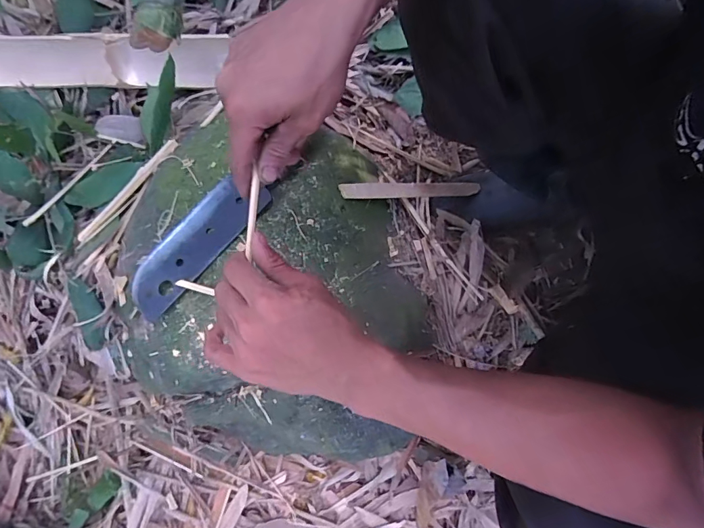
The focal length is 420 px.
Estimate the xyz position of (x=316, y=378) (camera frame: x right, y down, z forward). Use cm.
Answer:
(-2.6, 8.5, 31.4)

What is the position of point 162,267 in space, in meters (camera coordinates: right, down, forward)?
(-0.235, 0.005, 0.521)

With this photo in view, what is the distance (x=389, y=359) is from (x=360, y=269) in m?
0.258

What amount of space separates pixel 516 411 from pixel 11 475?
41.69 inches

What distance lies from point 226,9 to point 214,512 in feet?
2.990

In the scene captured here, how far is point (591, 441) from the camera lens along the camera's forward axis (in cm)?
26.3

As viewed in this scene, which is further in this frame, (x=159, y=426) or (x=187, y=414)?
(x=159, y=426)

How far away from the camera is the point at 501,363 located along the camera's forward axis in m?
0.647

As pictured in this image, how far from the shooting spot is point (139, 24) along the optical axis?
0.443m

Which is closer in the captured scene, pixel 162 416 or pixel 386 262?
pixel 386 262

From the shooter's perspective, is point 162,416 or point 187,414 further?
point 162,416

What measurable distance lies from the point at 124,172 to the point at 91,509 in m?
0.636

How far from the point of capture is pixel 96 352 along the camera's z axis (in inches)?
25.94

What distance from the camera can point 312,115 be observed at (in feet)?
0.966

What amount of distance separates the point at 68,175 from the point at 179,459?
0.525 metres

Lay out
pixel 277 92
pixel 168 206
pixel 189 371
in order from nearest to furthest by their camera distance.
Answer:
pixel 277 92 < pixel 189 371 < pixel 168 206

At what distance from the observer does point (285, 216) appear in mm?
533

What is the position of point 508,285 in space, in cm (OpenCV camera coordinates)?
(23.6, 3.2, 63.4)

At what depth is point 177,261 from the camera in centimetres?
52.1

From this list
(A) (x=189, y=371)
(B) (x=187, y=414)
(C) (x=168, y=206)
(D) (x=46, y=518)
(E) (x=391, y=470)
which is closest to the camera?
(A) (x=189, y=371)

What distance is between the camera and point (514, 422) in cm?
28.0

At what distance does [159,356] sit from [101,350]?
19.7 cm

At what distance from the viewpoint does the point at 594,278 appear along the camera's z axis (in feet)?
2.195
